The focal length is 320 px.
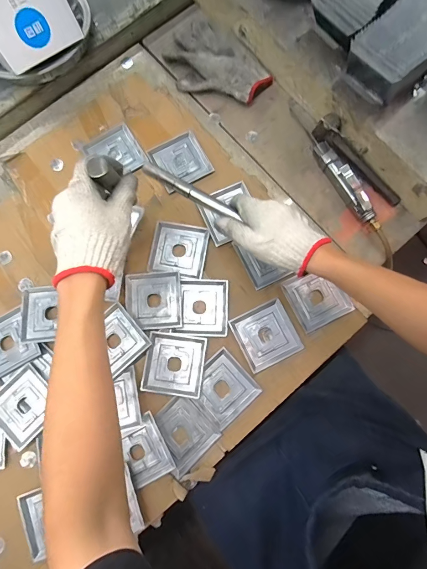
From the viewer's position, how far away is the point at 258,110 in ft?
1.94

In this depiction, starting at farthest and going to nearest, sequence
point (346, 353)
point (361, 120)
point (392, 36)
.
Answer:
1. point (346, 353)
2. point (361, 120)
3. point (392, 36)

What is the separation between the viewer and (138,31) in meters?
0.61

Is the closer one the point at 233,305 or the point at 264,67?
the point at 233,305

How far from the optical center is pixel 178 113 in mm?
585

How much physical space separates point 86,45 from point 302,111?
1.335ft

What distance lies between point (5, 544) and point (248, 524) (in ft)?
1.15

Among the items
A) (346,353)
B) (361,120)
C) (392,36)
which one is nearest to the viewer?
(392,36)

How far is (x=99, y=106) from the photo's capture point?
1.916 feet

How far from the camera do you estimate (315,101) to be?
55.1 cm

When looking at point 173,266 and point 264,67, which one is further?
point 264,67

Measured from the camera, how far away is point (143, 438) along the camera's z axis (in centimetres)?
47.8

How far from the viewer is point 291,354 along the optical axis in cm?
50.4

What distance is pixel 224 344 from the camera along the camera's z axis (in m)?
0.50

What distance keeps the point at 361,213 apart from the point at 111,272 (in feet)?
1.35

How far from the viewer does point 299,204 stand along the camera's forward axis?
0.55m

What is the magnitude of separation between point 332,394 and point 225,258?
280 mm

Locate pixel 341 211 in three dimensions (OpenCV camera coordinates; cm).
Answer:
(21.6, -12.4, 54.8)

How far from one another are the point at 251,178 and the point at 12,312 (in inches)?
17.86

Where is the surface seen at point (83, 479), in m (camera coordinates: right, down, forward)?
(-0.110, 0.164, 0.273)

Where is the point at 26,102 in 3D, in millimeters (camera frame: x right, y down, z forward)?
(-330, -321, 571)

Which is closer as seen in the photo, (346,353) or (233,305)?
(233,305)

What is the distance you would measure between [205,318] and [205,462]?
20.9cm
